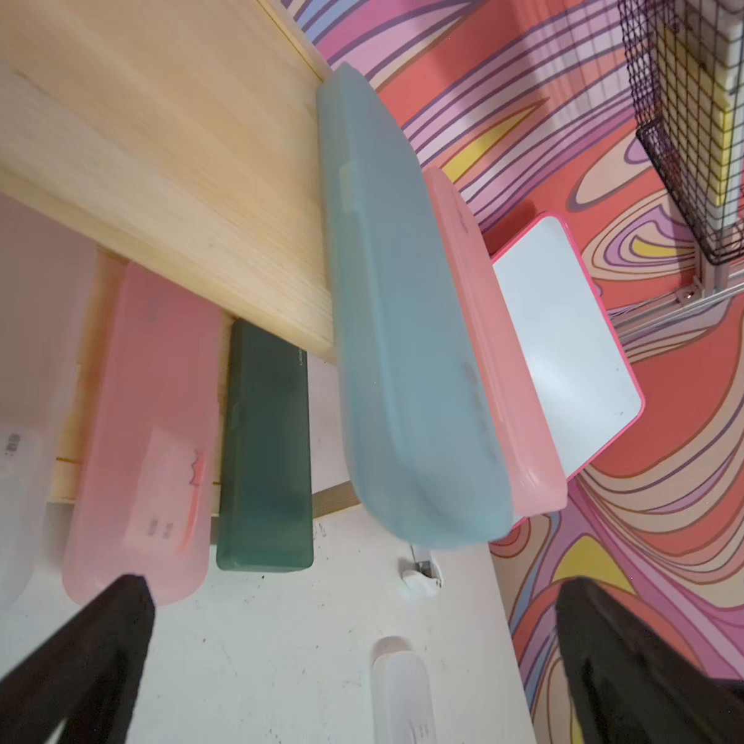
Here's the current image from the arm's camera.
sideways move needed to align with the dark green case @ (263, 528)?
A: 2.6 in to the right
B: 2.6 in to the left

B: 2.6 in to the left

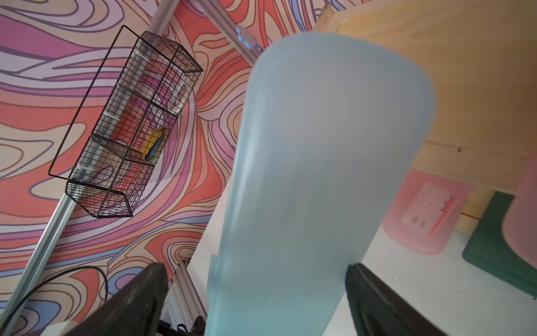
sideways move needed to align with the pink case @ (424, 212)?
A: 9.1 in to the left
B: 9.1 in to the right

B: 9.1 in to the right

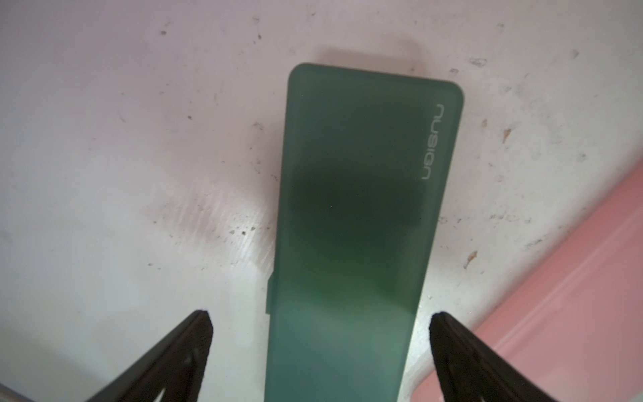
sideways move needed to align with the pink case @ (566, 330)?
A: 5.5 in to the right
B: 5.5 in to the left

A: 5.5 in to the right

